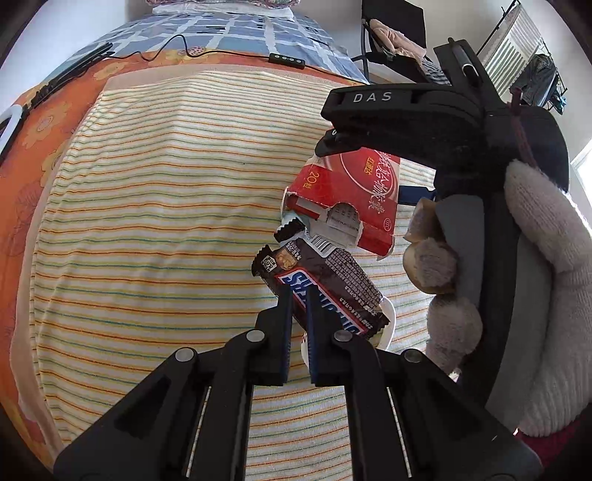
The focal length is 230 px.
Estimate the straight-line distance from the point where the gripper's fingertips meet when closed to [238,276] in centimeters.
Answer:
3.8

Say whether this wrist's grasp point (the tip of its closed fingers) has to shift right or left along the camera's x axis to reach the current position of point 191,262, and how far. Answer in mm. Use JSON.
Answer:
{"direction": "left", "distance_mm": 66}

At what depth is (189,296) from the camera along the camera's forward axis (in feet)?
0.398

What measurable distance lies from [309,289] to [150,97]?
0.256 metres

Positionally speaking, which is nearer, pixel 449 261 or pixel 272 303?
pixel 449 261

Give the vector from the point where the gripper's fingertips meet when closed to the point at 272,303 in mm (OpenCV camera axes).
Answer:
(-15, 9, 7)

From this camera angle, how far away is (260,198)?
165 millimetres

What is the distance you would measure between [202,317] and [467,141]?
15.7cm

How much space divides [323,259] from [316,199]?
0.041 meters

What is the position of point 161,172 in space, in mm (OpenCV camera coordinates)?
(-104, -47, 148)

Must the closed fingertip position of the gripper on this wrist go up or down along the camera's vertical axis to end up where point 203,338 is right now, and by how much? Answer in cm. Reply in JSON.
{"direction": "down", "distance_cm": 2.6}

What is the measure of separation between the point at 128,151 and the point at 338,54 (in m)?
0.672

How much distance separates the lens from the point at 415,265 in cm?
9.0

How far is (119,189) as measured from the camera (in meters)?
0.133

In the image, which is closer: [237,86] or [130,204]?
[130,204]

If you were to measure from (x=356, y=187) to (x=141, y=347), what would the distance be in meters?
0.179

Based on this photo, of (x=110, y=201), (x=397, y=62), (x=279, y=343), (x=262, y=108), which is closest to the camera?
(x=279, y=343)

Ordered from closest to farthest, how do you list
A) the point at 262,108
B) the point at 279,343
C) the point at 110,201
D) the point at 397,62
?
the point at 279,343
the point at 110,201
the point at 262,108
the point at 397,62

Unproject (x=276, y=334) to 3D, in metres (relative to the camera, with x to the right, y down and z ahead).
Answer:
(-0.008, 0.038, 0.081)

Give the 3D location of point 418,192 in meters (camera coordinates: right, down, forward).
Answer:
(0.108, -0.037, 0.181)

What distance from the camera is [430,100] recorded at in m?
0.069

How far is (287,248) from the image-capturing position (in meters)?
0.133

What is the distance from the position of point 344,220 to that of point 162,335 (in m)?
0.135

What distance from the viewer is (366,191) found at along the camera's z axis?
163 millimetres

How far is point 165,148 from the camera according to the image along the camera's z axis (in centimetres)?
15.7

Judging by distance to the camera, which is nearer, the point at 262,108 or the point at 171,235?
the point at 171,235

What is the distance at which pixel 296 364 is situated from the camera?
12.3cm
